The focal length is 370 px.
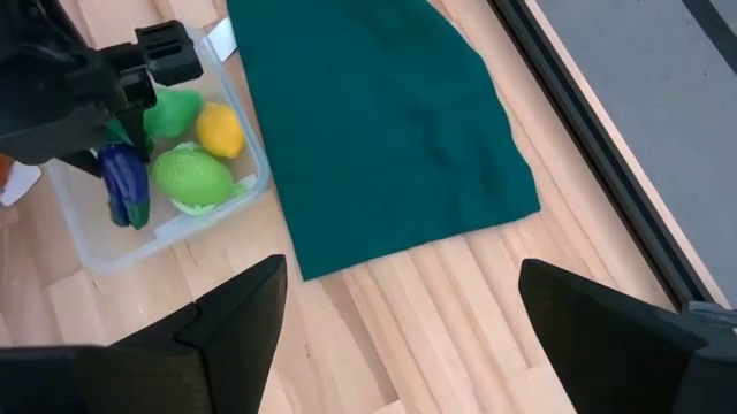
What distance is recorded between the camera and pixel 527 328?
33.0cm

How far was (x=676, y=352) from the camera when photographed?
62mm

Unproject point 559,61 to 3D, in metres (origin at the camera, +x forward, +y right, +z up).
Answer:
(0.343, 0.179, 0.137)

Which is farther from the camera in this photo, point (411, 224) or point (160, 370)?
point (411, 224)

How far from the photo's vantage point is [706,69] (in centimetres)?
118.9

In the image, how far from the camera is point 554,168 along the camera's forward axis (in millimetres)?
347

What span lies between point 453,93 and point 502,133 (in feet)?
0.197

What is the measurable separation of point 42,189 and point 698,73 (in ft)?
5.475

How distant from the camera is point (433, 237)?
13.52 inches

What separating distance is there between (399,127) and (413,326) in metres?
0.185

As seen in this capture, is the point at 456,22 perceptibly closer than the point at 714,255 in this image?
Yes

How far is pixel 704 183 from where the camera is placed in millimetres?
1144

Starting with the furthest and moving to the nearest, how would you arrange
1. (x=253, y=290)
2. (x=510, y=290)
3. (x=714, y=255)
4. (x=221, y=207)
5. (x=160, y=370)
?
(x=714, y=255) → (x=510, y=290) → (x=221, y=207) → (x=253, y=290) → (x=160, y=370)

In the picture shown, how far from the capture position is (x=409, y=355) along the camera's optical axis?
334mm

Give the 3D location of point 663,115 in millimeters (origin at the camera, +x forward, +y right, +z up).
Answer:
(1183, 952, 300)

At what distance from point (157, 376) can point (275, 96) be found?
35.9cm

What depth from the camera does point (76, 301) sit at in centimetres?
36.5

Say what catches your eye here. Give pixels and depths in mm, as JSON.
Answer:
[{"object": "purple eggplant", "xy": [121, 185], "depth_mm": 300}]
